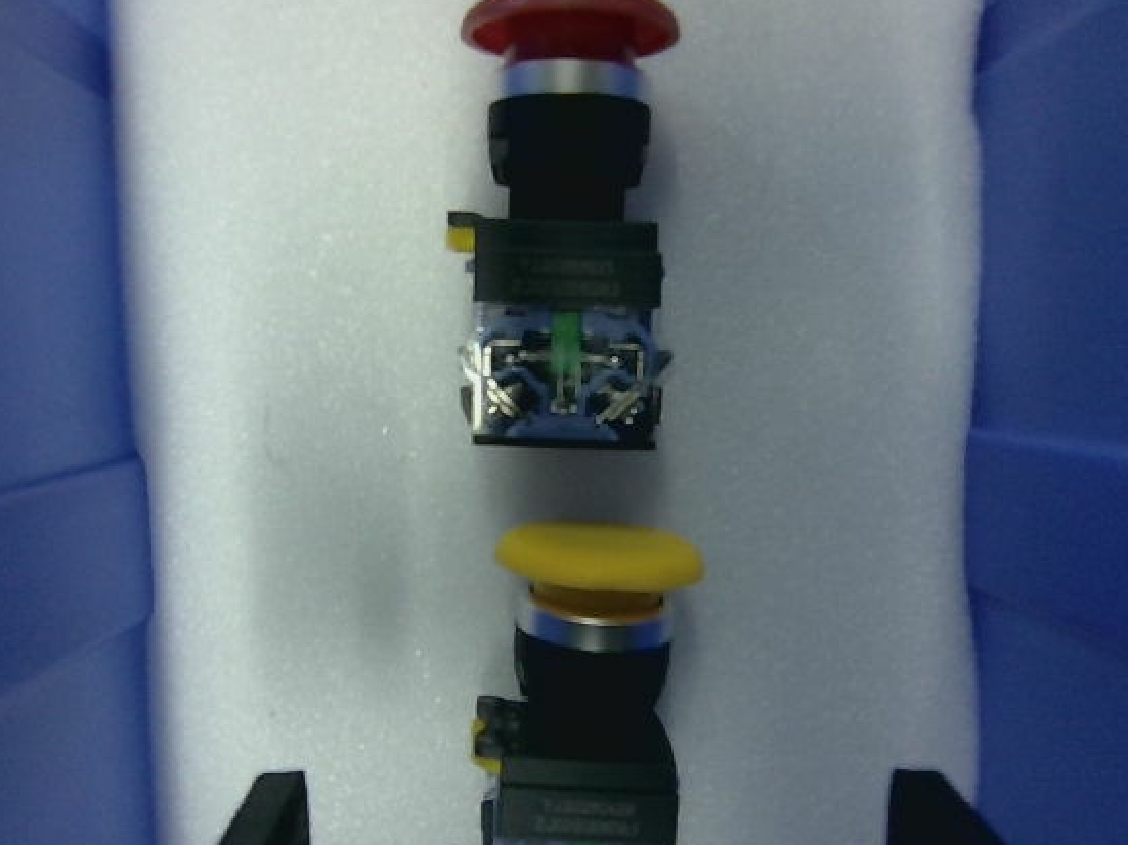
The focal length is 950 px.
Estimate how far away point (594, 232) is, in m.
0.16
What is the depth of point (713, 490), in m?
0.20
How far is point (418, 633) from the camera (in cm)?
19.7
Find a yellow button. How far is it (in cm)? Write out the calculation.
Pixel: (553, 553)
Endpoints: (496, 552), (700, 562)
Span in the image = sqrt((700 - 496)**2 + (562 - 552)**2) = 204 px
Actual span ~ 3.8 cm
Distance = focal length * actual span / span in the image = 950 * 3.8 / 204 = 17.7 cm
